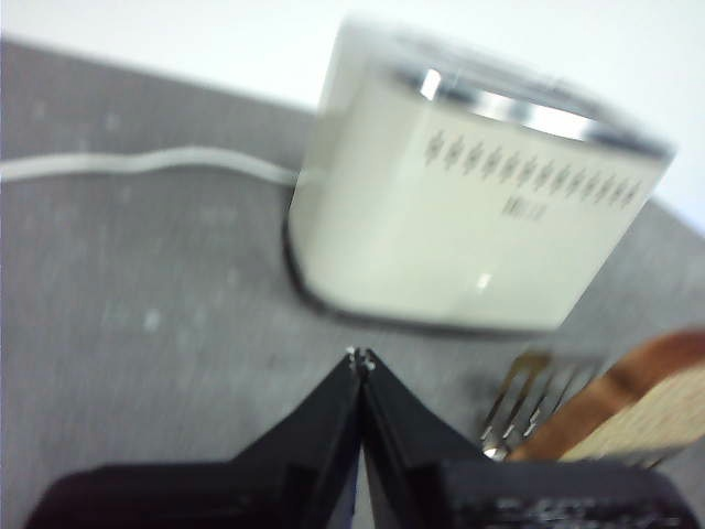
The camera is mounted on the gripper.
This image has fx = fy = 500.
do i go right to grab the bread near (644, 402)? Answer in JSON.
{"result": true}

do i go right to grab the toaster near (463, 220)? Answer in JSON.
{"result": true}

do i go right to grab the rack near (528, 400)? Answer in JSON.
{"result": true}

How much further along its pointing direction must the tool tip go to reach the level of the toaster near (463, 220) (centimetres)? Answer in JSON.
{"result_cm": 20.3}

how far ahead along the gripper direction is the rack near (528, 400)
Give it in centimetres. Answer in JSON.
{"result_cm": 20.0}

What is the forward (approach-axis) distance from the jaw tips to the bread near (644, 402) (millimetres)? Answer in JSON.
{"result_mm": 75}

